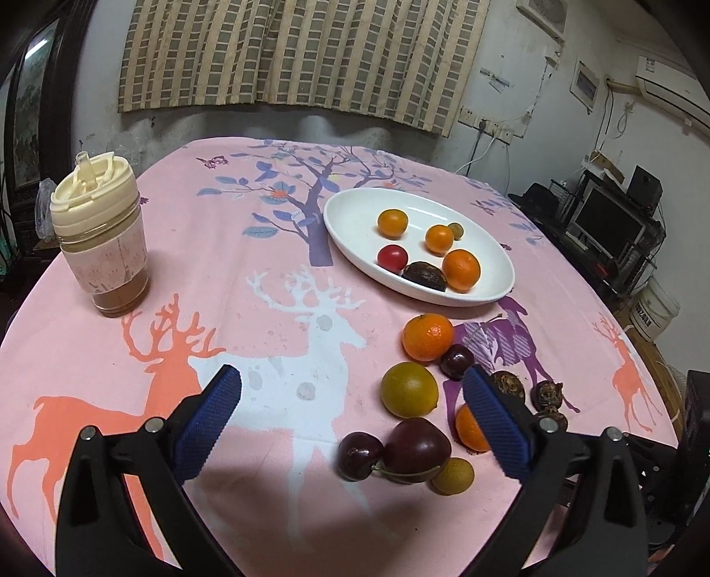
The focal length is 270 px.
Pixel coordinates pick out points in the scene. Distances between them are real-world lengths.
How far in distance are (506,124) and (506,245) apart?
106.1 cm

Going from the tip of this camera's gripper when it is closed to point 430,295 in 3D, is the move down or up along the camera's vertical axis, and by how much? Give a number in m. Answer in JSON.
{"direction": "up", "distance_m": 0.032}

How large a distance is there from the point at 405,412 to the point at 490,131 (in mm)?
1392

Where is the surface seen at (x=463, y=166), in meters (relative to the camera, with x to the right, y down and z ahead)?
(0.503, -0.565, 1.061)

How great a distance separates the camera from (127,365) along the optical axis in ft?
0.480

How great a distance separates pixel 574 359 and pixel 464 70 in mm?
1092

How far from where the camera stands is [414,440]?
13.0 cm

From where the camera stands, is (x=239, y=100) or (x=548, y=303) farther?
(x=239, y=100)

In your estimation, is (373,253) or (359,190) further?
(359,190)

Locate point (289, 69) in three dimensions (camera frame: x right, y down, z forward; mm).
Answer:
(-210, -755, 676)

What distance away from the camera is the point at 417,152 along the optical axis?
110.0 cm

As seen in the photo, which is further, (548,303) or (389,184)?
(389,184)

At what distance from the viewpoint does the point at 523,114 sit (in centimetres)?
96.7

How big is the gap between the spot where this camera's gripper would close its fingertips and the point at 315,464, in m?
0.072

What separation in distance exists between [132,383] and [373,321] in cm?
20.4

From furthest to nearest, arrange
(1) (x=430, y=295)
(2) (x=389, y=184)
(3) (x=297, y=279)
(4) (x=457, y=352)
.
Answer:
1. (2) (x=389, y=184)
2. (3) (x=297, y=279)
3. (1) (x=430, y=295)
4. (4) (x=457, y=352)

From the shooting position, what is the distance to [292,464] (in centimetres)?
13.6

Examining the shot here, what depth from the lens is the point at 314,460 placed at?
0.141 metres

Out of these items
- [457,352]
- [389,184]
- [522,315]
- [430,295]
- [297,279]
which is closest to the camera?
[457,352]

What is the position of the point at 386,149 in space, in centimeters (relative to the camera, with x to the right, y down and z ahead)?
(15.5, -62.7, 107.5)

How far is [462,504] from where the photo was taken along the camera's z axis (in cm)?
12.8

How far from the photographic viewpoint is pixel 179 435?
0.061 metres

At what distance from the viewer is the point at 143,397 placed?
0.134 metres

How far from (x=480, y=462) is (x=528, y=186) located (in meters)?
1.600

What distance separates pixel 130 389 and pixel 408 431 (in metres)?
0.186

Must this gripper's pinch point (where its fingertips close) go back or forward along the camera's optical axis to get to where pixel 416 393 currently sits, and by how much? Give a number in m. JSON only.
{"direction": "forward", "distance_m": 0.030}

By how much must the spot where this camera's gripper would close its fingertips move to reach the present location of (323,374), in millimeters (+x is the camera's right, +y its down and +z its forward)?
(-20, 24, 59)
